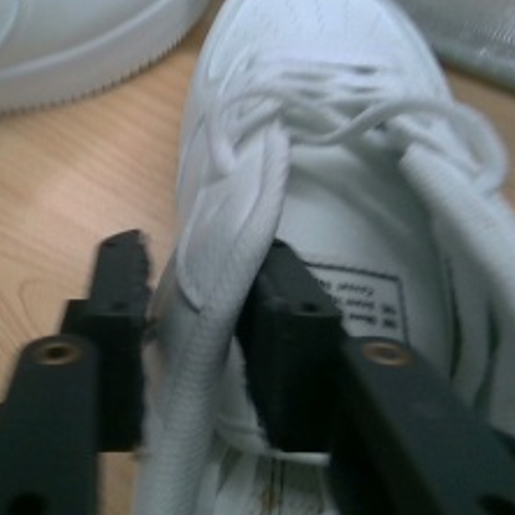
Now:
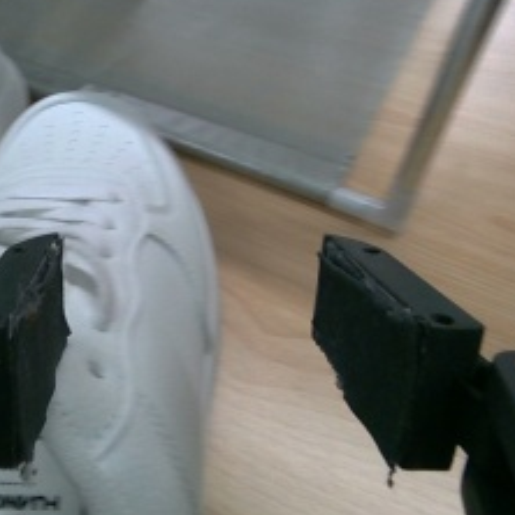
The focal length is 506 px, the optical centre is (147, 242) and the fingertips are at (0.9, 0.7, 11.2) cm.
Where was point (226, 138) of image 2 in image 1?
[442, 28]
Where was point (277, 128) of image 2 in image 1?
[505, 21]
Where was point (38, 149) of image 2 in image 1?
[281, 14]
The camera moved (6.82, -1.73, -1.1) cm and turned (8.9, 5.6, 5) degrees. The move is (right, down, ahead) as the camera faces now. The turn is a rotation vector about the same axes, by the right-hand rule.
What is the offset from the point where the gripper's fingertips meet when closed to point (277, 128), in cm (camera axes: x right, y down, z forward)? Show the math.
Match in image 1: (505, 21)
Lens distortion: small
Corrected for the turn = (505, 21) rotated by (-8.9, -5.6, -5) degrees = (404, 94)
Shift in x = 404 - 277 = 127 px
Pixels from centre = 404 - 147 = 257 px
Depth = (focal length * move right - pixels from centre * move ahead) / shift = (506 * 6.82 - 257 * (-1.1)) / 127 = (3450.92 - (-282.7)) / 127 = 3733.62 / 127 = 29.4 cm
Right of the camera = (x - centre x) * depth / focal length = (277 - 147) * 29.4 / 506 = 7.6 cm
Down from the camera = (y - centre y) * depth / focal length = (128 - 242) * 29.4 / 506 = -6.6 cm
Offset = (right, down, depth) - fingertips = (7.6, -6.6, 29.4) - (0.9, 0.7, 11.2) = (6.7, -7.3, 18.2) cm
Between the fingers? no
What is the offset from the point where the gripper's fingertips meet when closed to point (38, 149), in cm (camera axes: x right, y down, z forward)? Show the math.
Match in image 1: (281, 14)
Lens distortion: small
Corrected for the turn = (281, 14) rotated by (-8.9, -5.6, -5) degrees = (208, 98)
Shift in x = 208 - 38 = 170 px
Pixels from centre = 208 - 147 = 61 px
Depth = (focal length * move right - pixels from centre * move ahead) / shift = (506 * 6.82 - 61 * (-1.1)) / 170 = (3450.92 - (-67.1)) / 170 = 3518.02 / 170 = 20.7 cm
Right of the camera = (x - centre x) * depth / focal length = (38 - 147) * 20.7 / 506 = -4.5 cm
Down from the camera = (y - centre y) * depth / focal length = (149 - 242) * 20.7 / 506 = -3.8 cm
Offset = (right, down, depth) - fingertips = (-4.5, -3.8, 20.7) - (0.9, 0.7, 11.2) = (-5.4, -4.5, 9.5) cm
Between the fingers? no
